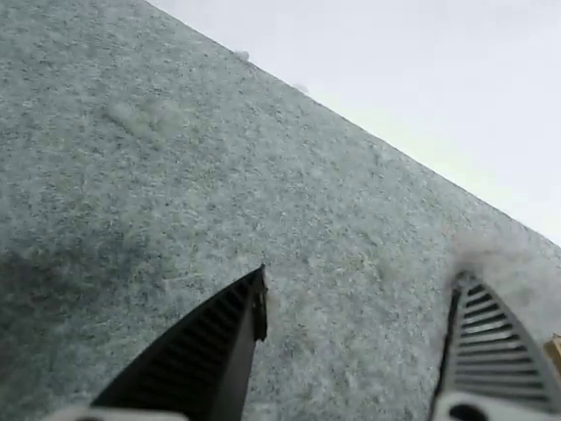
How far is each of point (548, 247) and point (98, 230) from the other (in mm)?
467

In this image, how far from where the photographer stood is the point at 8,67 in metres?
0.255

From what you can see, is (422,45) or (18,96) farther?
(422,45)

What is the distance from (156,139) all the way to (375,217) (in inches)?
6.74

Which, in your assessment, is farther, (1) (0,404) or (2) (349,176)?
(2) (349,176)

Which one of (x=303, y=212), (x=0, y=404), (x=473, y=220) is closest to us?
(x=0, y=404)

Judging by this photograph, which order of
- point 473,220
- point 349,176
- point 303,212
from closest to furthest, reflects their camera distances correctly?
1. point 303,212
2. point 349,176
3. point 473,220

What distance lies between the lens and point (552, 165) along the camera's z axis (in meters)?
0.437

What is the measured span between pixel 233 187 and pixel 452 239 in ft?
0.686

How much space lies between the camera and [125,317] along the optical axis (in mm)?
190

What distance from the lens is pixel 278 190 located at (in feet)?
0.990

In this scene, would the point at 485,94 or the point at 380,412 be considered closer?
the point at 380,412

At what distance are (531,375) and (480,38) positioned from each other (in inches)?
14.12

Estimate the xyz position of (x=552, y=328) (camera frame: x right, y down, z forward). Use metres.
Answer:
(0.232, 0.100, 0.369)

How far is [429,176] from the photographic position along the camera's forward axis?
441 millimetres

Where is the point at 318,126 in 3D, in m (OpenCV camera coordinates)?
(0.034, -0.074, 0.392)

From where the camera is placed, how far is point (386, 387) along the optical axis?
23.4cm

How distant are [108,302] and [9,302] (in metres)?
0.036

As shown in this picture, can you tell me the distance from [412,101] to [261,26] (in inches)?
6.05

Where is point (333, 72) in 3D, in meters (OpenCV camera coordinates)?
(0.049, -0.126, 0.407)

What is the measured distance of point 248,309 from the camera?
115 millimetres

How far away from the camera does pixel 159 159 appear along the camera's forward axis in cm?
26.4

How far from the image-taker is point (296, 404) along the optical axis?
20.2 cm
